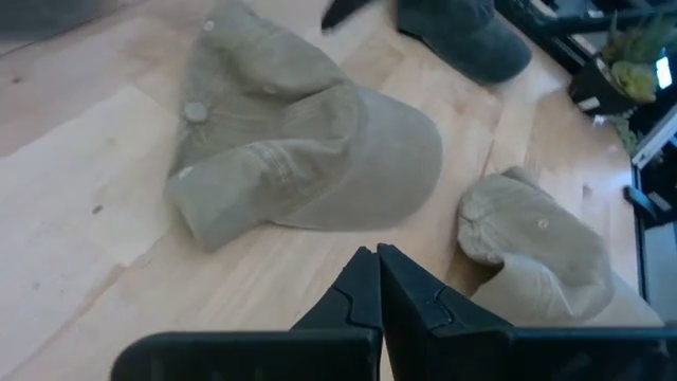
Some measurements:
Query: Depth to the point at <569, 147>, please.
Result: 18.3 inches
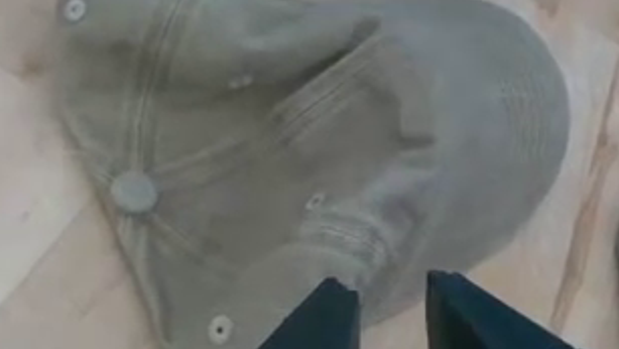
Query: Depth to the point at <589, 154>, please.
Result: 13.3 inches
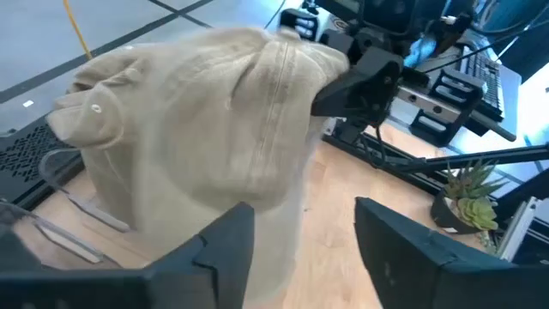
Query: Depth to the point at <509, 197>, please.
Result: 21.9 inches
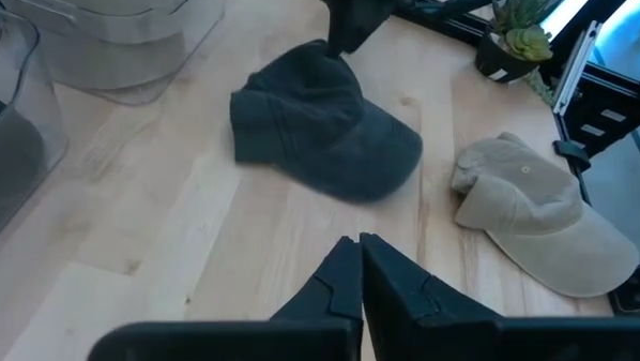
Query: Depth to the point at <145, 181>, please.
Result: 12.2 inches
